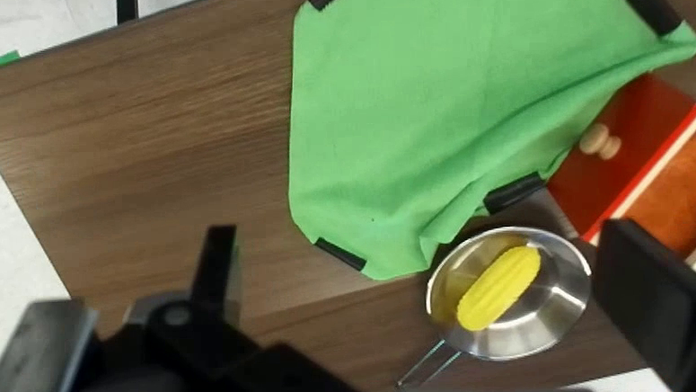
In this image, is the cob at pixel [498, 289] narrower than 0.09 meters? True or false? true
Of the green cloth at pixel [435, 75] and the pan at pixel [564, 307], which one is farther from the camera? the pan
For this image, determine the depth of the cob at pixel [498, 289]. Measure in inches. The depth is 22.1 inches.
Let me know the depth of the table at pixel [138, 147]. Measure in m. It's roughly 0.528 meters from the lens.
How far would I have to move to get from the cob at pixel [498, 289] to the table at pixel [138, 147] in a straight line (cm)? Just about 32.3 centimeters.
